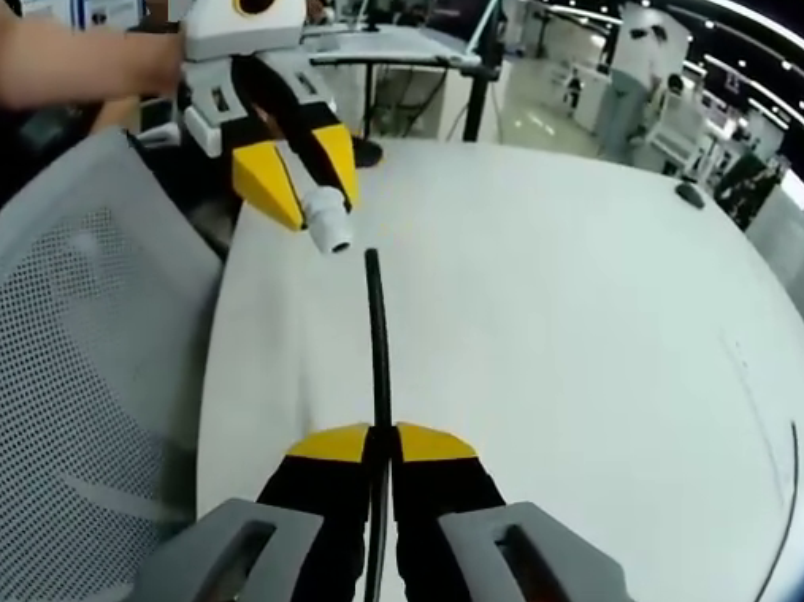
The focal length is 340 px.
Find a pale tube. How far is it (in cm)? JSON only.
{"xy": [327, 222], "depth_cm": 14.5}
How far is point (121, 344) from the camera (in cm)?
17.5
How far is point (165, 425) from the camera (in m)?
0.180
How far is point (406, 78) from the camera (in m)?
1.712
